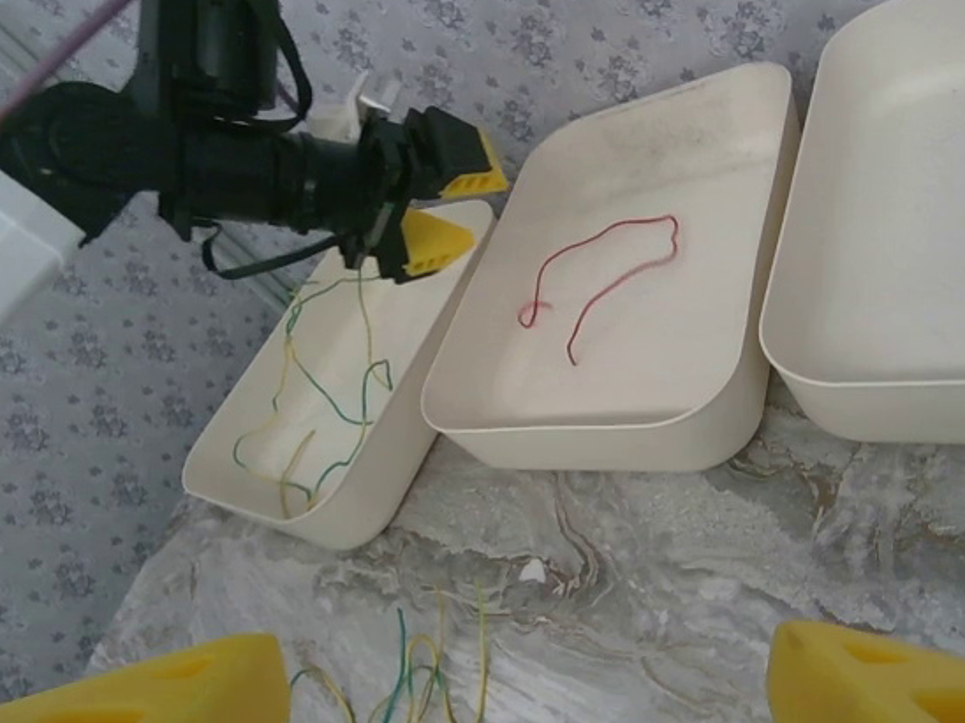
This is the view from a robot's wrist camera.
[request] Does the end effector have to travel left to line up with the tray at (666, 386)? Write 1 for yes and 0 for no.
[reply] 0
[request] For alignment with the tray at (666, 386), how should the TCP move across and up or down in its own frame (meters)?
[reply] 0.111 right; 0.138 down
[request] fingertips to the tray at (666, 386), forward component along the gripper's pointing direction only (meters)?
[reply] 0.400
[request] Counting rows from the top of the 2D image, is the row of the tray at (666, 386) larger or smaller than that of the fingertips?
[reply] smaller
